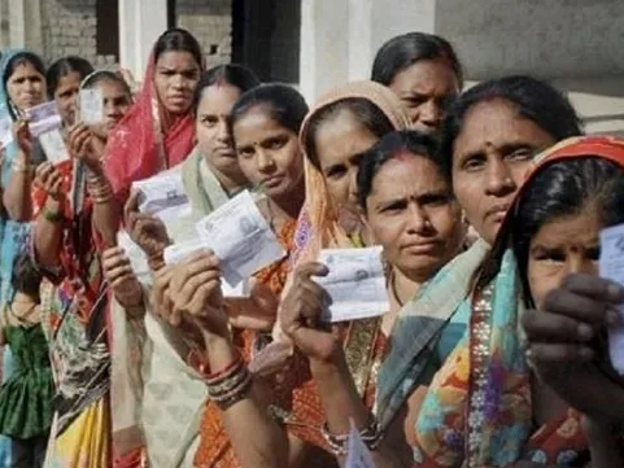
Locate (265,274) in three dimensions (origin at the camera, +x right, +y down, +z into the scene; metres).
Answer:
(-0.11, 0.09, 2.74)

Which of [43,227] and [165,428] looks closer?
[165,428]

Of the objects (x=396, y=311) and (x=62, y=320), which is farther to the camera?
(x=62, y=320)

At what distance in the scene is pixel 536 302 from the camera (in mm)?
1692

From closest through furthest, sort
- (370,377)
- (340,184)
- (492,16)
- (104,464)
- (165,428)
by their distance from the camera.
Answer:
(370,377) < (340,184) < (165,428) < (104,464) < (492,16)

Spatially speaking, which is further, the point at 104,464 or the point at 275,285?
the point at 104,464

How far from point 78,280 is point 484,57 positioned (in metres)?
8.35

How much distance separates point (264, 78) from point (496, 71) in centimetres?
948

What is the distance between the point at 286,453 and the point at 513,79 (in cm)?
81

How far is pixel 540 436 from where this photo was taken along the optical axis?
1721mm

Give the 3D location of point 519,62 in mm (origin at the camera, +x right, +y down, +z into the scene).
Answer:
(2193, -1810, 12662)

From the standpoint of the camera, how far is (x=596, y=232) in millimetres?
1644

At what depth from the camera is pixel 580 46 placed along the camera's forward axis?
12.8 metres

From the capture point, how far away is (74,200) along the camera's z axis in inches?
163

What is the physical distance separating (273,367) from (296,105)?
907mm

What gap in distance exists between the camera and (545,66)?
12.7 m

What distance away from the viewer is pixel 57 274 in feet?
13.7

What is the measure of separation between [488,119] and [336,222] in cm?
62

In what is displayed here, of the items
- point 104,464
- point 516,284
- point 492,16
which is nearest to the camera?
point 516,284

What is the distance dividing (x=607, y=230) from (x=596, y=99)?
10.0m

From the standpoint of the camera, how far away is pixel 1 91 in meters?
4.98

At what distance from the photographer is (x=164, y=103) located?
4.20m

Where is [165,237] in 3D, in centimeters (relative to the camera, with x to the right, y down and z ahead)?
(-36, 1, 295)
